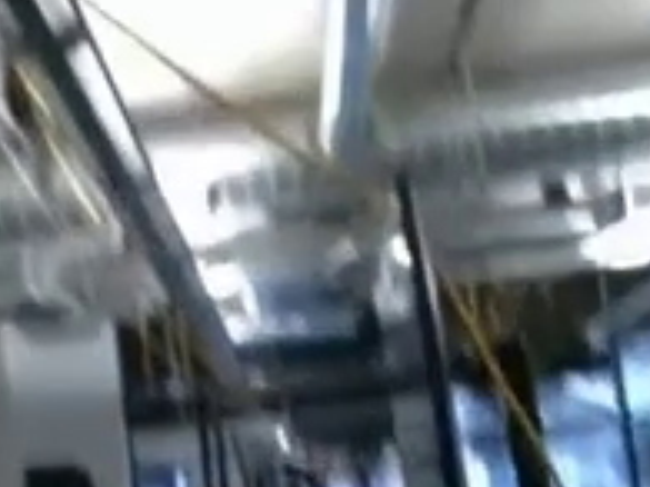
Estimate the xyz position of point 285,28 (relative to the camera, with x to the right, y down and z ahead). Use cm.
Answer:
(-14.0, -65.9, 351.2)

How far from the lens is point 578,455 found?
16.260 feet

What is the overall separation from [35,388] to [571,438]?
7.934 ft

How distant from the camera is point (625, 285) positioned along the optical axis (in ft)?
16.96

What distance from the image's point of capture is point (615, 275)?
5182 millimetres

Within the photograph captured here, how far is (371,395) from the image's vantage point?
4760mm

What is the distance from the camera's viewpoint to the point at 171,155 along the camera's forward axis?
4044 millimetres

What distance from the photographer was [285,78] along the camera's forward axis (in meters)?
3.79

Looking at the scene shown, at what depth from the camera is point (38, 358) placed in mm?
4907

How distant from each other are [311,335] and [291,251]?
0.40 meters

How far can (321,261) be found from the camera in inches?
195.89

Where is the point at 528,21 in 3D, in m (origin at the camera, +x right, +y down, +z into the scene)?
(0.640, -0.709, 3.821)

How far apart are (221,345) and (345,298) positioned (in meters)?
0.59

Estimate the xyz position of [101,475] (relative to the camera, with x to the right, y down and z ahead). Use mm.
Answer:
(-1013, 1048, 4784)

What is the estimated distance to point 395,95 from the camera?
408.6 centimetres
